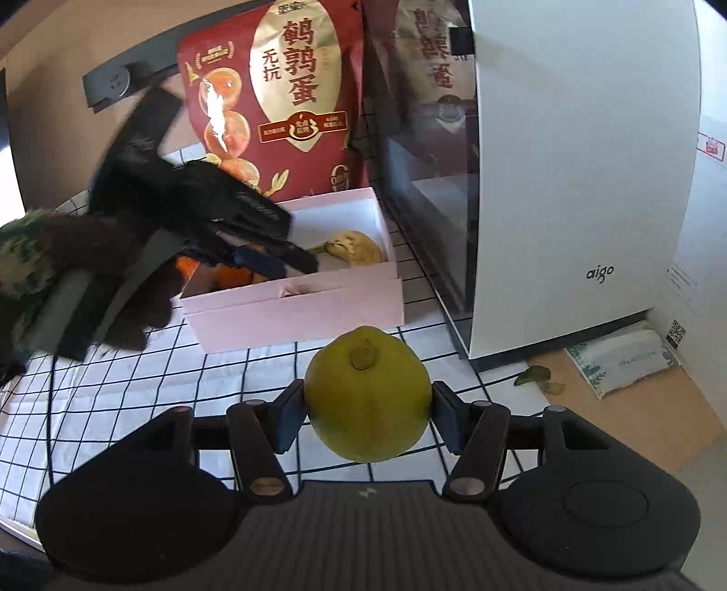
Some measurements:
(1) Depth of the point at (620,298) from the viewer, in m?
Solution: 0.221
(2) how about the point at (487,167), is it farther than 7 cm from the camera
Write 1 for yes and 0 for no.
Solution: 1
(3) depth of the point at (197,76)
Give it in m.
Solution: 0.356
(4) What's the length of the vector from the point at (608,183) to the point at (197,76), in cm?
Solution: 50.8
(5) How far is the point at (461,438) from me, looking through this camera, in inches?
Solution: 3.6
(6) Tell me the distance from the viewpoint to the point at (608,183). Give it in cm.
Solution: 15.7
